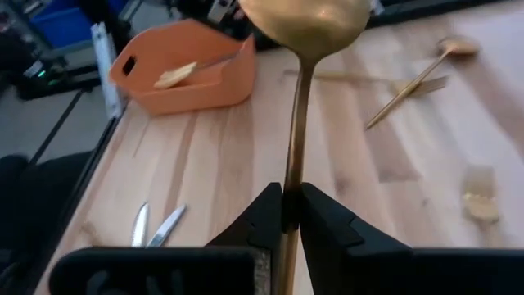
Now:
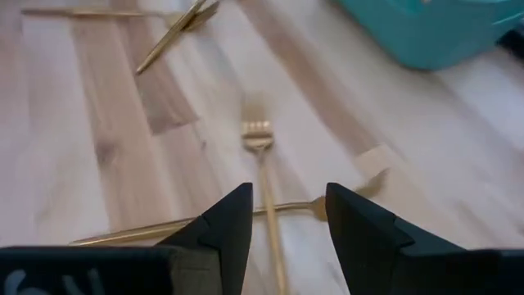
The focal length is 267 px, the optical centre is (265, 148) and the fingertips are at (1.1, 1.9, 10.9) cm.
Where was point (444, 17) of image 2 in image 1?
out of view
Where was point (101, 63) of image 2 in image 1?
[338, 116]
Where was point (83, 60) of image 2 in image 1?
[324, 112]
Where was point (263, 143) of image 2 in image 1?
[488, 216]
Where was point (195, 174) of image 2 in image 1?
[416, 224]
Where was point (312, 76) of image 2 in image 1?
out of view
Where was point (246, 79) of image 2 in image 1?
[469, 150]
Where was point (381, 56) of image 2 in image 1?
out of view
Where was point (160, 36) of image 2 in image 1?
[386, 99]
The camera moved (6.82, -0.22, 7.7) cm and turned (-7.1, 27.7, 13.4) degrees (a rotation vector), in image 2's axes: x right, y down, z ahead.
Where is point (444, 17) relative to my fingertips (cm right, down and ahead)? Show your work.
Same point in image 1: out of view, so can't triangulate
Depth by eye ≈ 19.5 cm
Right of the camera ≈ 13.3 cm
Down from the camera ≈ -9.7 cm
Offset = (right, down, depth) - fingertips = (13.3, -9.7, 19.5) - (1.1, 1.9, 10.9) = (12.2, -11.6, 8.6) cm
Between the fingers? no
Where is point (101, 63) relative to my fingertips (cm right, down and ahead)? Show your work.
Same point in image 1: (338, 116)
Lens distortion: small
With the camera's turn undone = (338, 116) rotated by (7.1, -27.7, -13.4) degrees = (194, 81)
Shift in x = 194 - 101 = 93 px
Pixels from centre = 194 - 265 = -71 px
Depth = (focal length · move right - pixels from centre · move ahead) / shift = (267 · 6.82 - (-71) · 7.7) / 93 = (1820.94 - (-546.7)) / 93 = 2367.64 / 93 = 25.5 cm
Right of the camera ≈ -15.9 cm
Down from the camera ≈ -8.2 cm
Offset = (right, down, depth) - fingertips = (-15.9, -8.2, 25.5) - (1.1, 1.9, 10.9) = (-17.0, -10.1, 14.6) cm
Between the fingers? no
